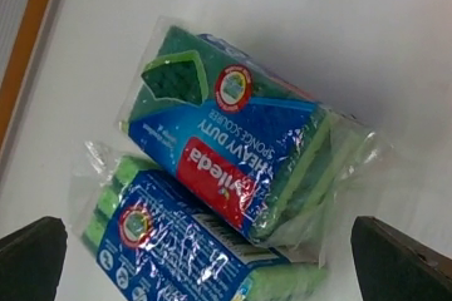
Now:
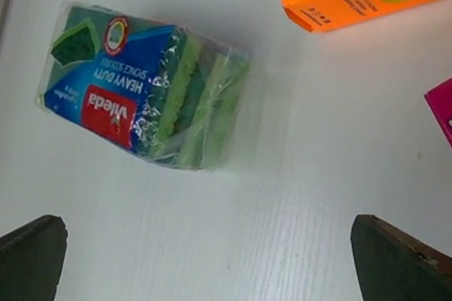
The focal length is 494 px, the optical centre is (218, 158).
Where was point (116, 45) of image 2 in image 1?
[232, 101]
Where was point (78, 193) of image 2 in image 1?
hidden
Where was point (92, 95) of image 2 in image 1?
[195, 151]
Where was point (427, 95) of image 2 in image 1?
out of view
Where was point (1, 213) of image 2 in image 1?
[50, 205]
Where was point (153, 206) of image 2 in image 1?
hidden
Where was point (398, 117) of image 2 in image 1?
out of view
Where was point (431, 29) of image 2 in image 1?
out of view
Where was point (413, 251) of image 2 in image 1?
on the gripper
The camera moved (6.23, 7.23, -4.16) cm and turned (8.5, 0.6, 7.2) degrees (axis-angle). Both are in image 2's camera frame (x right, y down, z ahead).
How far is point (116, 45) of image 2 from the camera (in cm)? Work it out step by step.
Match in image 1: (232, 101)
Lens distortion: small
With the camera's turn undone = (232, 101) rotated by (-8.5, -0.6, -7.2) degrees = (224, 173)
Parallax in y = 173 - 45 = 128 px
Pixels from centre = 173 - 158 = 15 px
Depth = (focal length * move down - pixels from centre * move ahead) / parallax = (494 * 7.23 - 15 * (-4.16)) / 128 = (3571.62 - (-62.4)) / 128 = 3634.02 / 128 = 28.4 cm
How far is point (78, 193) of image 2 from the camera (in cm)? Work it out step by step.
Match in image 1: hidden, so can't triangulate
Depth by eye ≈ 39.7 cm
